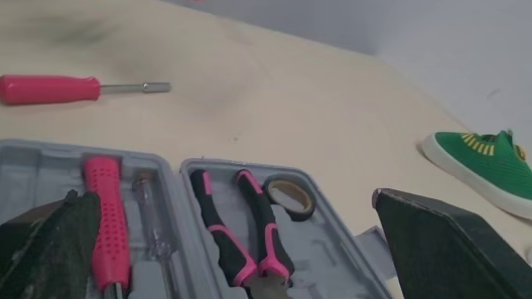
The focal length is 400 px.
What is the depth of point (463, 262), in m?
0.07
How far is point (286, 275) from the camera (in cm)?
23.7
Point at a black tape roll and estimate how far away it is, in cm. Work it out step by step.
Position in the image: (278, 187)
Opposite edges: (269, 178), (312, 213)
Span in pixels = √((312 − 269)² + (213 − 178)²) = 55 px
Actual span ≈ 4.4 cm
Distance from the camera = focal length × actual span ÷ span in pixels = 400 × 4.4 ÷ 55 = 32.0 cm
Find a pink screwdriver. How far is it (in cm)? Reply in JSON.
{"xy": [14, 89], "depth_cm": 31.0}
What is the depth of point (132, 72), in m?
0.43
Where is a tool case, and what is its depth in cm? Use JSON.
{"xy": [23, 175], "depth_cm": 25.1}
